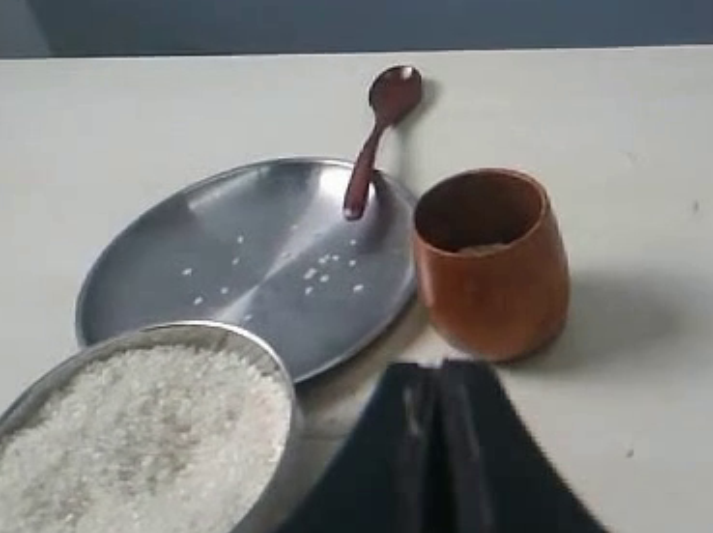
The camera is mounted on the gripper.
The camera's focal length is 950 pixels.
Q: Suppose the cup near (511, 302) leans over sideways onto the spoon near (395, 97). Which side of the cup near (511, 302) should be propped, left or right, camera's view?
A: Left.
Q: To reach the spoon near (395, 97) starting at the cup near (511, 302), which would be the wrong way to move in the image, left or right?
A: Right.
